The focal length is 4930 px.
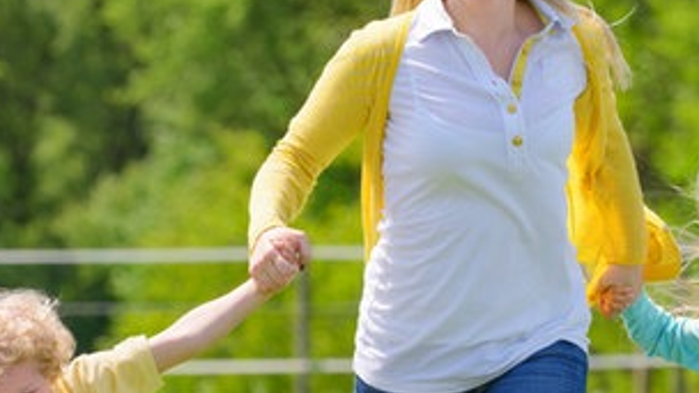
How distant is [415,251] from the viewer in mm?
10929

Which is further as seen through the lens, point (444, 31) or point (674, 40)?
point (674, 40)

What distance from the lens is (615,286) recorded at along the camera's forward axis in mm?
11909

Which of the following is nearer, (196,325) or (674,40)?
(196,325)

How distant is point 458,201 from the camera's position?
1087 centimetres

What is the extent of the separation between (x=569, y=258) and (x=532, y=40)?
1.64 feet

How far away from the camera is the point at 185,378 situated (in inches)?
2541

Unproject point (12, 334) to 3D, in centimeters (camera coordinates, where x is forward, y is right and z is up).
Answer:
(1065, -73, -30)

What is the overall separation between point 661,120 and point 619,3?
4.58m

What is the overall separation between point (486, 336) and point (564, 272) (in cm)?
33

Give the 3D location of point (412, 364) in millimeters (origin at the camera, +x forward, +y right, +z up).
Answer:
(10956, 140, -373)

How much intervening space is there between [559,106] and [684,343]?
125 centimetres

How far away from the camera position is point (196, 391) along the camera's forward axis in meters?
66.2

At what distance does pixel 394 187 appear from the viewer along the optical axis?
36.2 feet

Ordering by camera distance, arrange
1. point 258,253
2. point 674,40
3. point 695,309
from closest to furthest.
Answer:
point 258,253, point 695,309, point 674,40

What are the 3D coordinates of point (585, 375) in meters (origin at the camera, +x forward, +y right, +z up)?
(11.13, 0.53, -0.40)

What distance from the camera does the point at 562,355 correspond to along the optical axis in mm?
10970

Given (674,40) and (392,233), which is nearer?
(392,233)

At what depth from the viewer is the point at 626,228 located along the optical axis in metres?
11.8

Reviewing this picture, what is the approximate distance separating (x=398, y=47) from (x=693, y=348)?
1.43 m

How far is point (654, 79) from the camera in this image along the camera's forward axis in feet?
256

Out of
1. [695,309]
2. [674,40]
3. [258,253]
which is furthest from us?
[674,40]

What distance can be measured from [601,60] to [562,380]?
85 cm
